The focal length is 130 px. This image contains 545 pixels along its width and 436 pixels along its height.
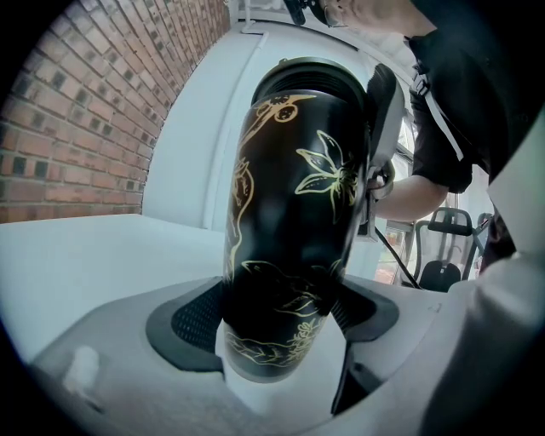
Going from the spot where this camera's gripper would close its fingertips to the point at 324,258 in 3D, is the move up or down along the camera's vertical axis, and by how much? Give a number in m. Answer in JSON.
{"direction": "up", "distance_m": 0.028}

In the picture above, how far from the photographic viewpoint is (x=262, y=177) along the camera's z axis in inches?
2.73

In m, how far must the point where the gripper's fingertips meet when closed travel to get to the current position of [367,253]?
0.770

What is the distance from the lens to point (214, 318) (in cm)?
8.4

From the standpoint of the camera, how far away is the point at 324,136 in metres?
0.064

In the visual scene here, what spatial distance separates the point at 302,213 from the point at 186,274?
23.91 inches

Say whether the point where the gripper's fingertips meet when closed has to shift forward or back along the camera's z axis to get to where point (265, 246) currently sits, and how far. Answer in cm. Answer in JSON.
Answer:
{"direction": "back", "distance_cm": 4.0}

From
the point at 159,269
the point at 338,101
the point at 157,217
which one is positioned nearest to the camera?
the point at 338,101

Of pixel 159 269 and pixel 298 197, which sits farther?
pixel 159 269

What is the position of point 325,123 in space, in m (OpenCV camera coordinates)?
(0.030, -0.053, 0.063)

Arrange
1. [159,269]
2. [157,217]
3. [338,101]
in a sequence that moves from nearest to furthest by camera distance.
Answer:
[338,101]
[159,269]
[157,217]

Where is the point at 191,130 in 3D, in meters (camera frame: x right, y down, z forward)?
(-0.416, -0.425, 0.514)

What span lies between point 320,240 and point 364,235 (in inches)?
3.31

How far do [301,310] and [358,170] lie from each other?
9.8cm

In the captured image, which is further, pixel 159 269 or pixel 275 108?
pixel 159 269

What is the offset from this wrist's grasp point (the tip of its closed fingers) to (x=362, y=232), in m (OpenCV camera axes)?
(0.085, -0.034, 0.008)

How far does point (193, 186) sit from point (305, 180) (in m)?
0.612

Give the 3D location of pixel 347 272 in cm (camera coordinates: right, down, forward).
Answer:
(41.0, 31.9, 61.8)

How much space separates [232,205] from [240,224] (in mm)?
15

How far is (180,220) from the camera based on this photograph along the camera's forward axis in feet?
1.726

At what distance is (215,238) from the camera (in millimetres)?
476

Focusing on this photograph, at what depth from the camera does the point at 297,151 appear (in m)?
0.065

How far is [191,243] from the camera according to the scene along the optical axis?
1.512 ft

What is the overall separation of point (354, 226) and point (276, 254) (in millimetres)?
55

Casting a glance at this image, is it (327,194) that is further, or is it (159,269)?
(159,269)

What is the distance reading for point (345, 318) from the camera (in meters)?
0.076

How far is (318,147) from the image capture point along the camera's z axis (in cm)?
6.4
